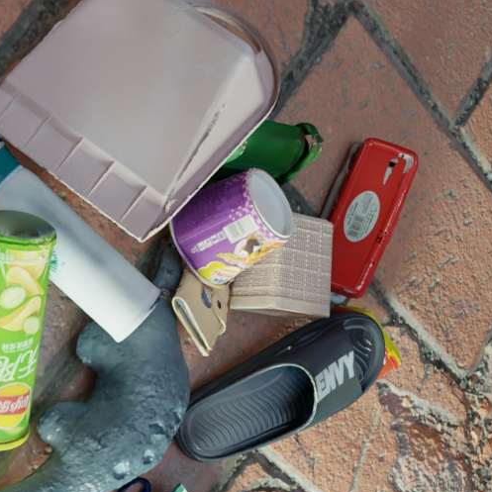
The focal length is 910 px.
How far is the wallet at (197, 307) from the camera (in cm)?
98.3
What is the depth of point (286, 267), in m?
0.990
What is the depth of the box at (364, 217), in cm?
111.8
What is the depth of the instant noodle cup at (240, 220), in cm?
96.3
